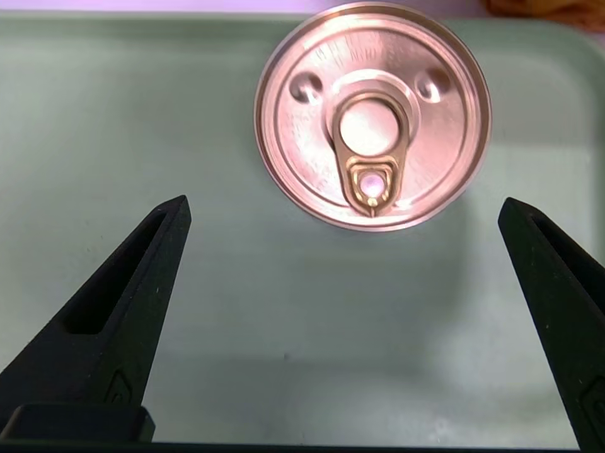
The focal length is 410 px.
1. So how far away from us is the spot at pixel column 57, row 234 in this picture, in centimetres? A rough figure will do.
16 centimetres.
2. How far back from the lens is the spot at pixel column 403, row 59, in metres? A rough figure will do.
0.13 metres.
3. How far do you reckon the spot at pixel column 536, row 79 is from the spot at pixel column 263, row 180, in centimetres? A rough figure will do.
12 centimetres.
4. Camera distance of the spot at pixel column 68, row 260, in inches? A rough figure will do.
6 inches.
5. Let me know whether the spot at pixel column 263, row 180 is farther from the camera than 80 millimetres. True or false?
True.
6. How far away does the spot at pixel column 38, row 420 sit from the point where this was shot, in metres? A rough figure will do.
0.06 metres.
